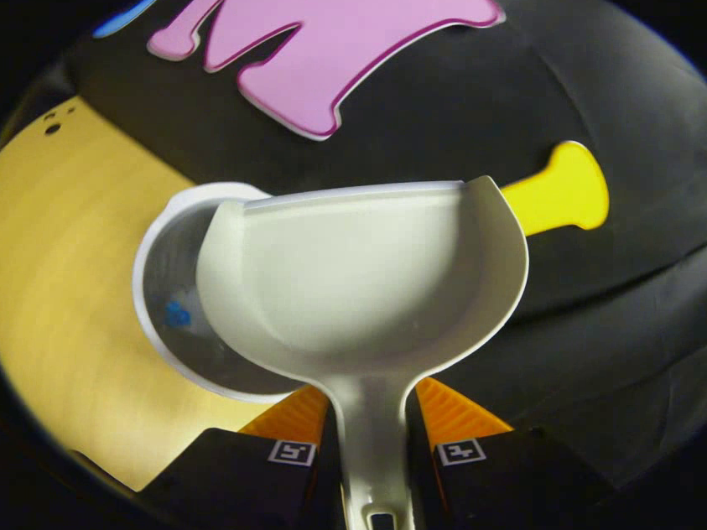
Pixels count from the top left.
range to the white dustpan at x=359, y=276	16.0 cm
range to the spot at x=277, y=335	15.2 cm
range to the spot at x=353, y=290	15.8 cm
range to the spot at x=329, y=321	15.3 cm
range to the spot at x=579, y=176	20.4 cm
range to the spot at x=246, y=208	17.6 cm
